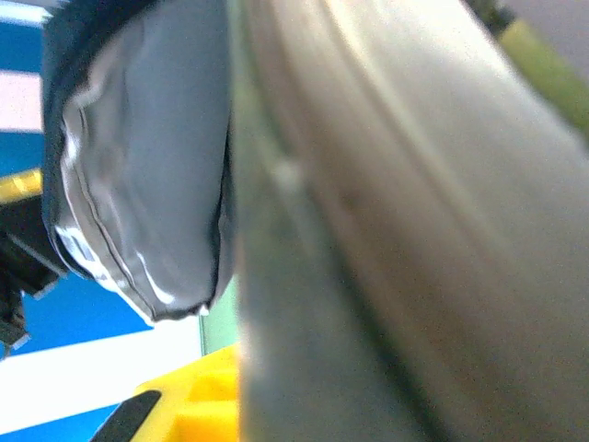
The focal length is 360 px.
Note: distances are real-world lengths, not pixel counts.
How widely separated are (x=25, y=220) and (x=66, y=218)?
0.020 m

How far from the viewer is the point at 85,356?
0.674 metres

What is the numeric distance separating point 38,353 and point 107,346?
4.35 inches

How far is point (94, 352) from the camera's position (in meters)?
0.683

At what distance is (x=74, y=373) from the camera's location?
2.176 feet

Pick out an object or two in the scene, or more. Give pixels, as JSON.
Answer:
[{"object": "book", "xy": [386, 230]}]

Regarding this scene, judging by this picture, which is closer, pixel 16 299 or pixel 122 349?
pixel 16 299

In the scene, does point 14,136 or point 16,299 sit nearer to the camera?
point 16,299

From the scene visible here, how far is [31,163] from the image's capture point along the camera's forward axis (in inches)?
26.26

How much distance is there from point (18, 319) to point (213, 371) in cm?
19.1

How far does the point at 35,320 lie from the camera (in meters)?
0.640

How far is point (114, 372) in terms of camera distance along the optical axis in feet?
2.284

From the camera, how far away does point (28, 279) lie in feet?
0.716

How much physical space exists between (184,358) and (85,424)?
0.203 meters

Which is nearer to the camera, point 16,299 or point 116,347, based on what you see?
point 16,299

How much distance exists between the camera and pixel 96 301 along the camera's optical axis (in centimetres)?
69.2

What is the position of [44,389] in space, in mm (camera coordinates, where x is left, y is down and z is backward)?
(442, 301, -638)

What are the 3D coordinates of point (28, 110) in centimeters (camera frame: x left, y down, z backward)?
(49.5, -20.8, -67.2)
